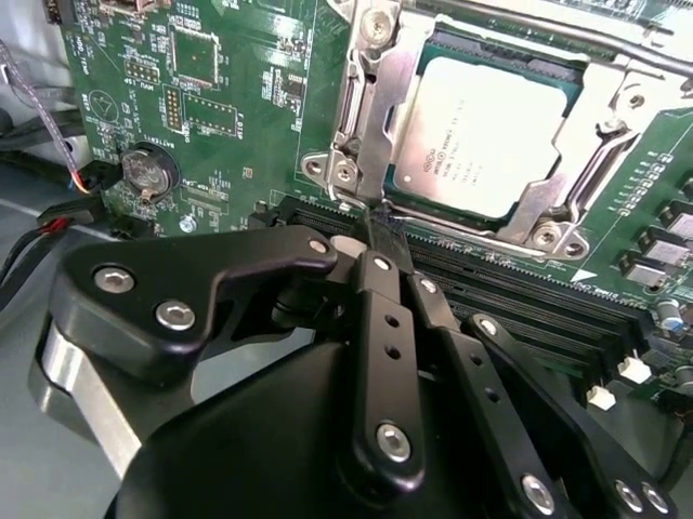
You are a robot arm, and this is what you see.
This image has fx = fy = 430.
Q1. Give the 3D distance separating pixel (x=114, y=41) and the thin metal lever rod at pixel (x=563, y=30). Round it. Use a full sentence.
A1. Going straight from pixel (x=114, y=41) to the thin metal lever rod at pixel (x=563, y=30) covers 0.14 m.

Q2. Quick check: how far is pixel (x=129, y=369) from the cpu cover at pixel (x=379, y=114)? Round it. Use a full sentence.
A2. The segment joining pixel (x=129, y=369) and the cpu cover at pixel (x=379, y=114) has a length of 0.10 m.

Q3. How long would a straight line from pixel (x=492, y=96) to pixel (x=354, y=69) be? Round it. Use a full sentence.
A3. The real-world distance between pixel (x=492, y=96) and pixel (x=354, y=69) is approximately 0.04 m.

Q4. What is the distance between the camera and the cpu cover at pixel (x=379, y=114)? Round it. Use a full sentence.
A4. Seen from the camera, the cpu cover at pixel (x=379, y=114) lies at a depth of 0.13 m.

